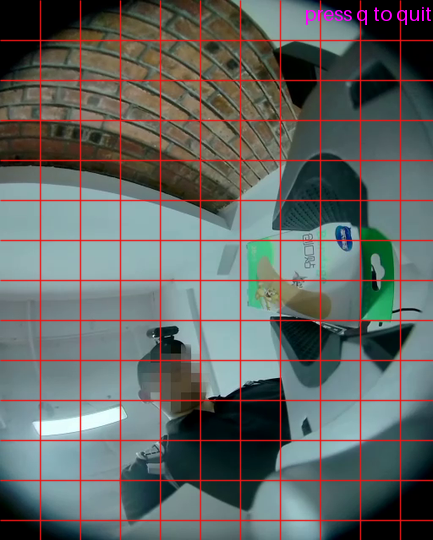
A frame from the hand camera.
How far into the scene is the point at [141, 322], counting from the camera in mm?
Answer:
roughly 1728mm
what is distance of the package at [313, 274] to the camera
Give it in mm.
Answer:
roughly 80mm
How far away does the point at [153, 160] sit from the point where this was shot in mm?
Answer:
roughly 371mm
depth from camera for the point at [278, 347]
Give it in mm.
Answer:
roughly 68mm
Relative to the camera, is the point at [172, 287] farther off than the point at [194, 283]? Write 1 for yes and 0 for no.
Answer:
1
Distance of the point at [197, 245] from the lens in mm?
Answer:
roughly 851mm
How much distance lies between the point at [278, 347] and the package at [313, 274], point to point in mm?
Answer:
roughly 57mm
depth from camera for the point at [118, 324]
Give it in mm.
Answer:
roughly 1478mm
